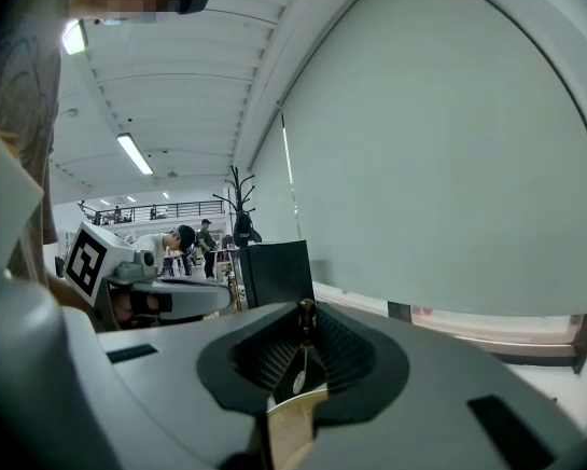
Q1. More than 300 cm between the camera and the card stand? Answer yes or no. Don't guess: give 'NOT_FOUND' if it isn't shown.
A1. NOT_FOUND

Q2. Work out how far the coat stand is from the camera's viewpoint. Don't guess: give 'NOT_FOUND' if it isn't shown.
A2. Approx. 134.9 cm

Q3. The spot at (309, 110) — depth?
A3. Approx. 109.9 cm

